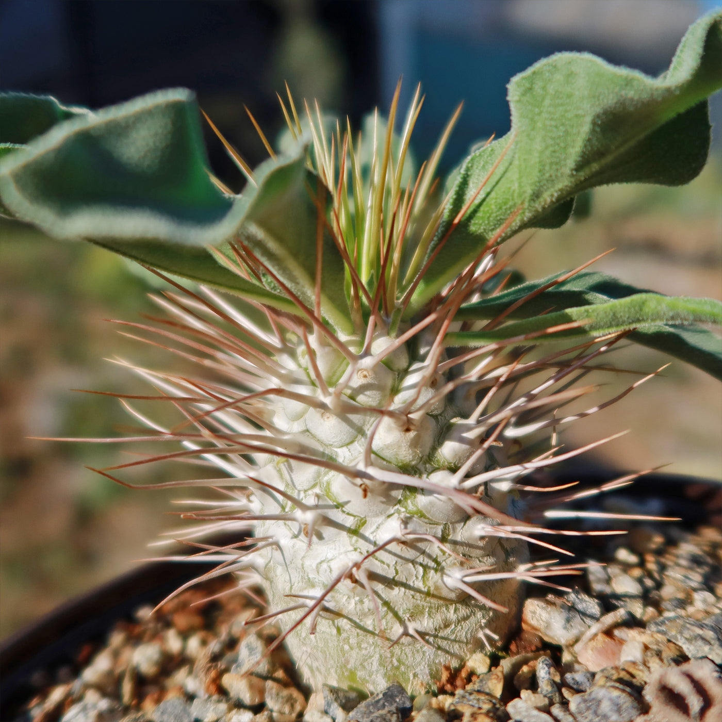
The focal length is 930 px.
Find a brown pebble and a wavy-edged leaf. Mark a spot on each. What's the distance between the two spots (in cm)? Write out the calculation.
Brown pebble: at (600, 653), depth ~ 13.7 cm
Wavy-edged leaf: at (196, 268), depth ~ 12.4 cm
Gap across the image ~ 8.0 cm
Depth gap = 13.7 - 12.4 = 1.3 cm
Distance = sqrt(gap across the image**2 + depth gap**2) = sqrt(8.0**2 + 1.3**2) = 8.1 cm
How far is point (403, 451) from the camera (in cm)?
12.9
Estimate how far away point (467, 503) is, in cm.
12.7
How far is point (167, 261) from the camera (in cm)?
12.1
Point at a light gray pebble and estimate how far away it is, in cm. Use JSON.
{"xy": [553, 621], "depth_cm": 14.3}
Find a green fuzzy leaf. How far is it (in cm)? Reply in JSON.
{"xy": [297, 238], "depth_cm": 11.8}
